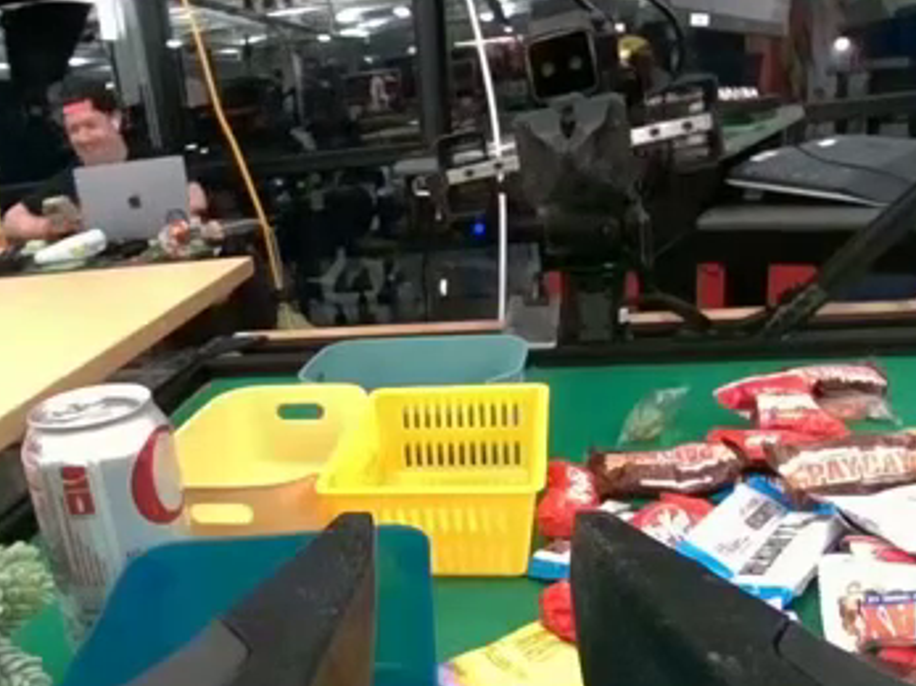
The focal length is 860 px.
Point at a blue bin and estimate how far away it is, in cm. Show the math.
Location: (415, 360)
Edges: (304, 367), (525, 356)
Span in pixels = sqrt((525 - 304)**2 + (367 - 356)**2) = 221 px
Physical span ~ 16.5 cm
Depth = focal length * physical span / span in pixels = 860 * 16.5 / 221 = 64.2 cm
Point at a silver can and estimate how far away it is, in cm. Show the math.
Location: (104, 476)
Edges: (41, 525), (181, 488)
Span in pixels = sqrt((181 - 41)**2 + (525 - 488)**2) = 145 px
Physical span ~ 6.2 cm
Depth = focal length * physical span / span in pixels = 860 * 6.2 / 145 = 36.8 cm
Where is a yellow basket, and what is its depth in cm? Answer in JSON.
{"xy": [439, 465], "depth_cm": 56.0}
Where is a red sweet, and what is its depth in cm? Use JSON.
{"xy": [550, 610], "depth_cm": 38.3}
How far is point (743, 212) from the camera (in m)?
1.022
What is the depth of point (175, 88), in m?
3.420
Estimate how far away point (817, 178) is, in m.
1.005
